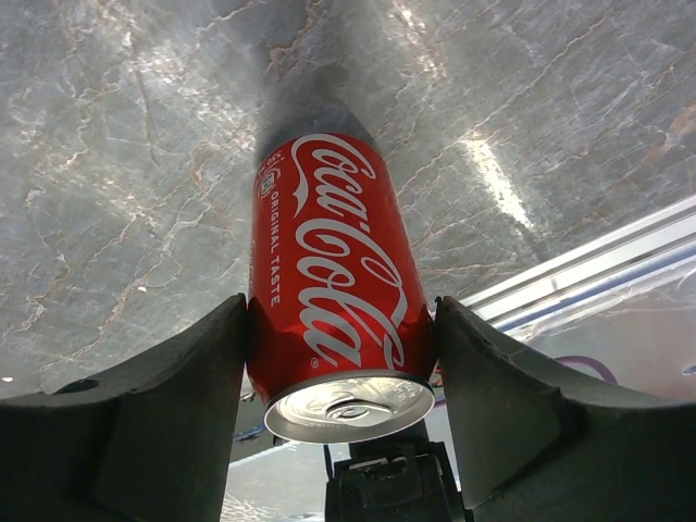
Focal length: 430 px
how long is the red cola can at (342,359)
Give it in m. ~0.120 m
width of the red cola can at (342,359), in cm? ~5.7 cm
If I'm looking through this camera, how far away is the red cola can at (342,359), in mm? ~112 mm
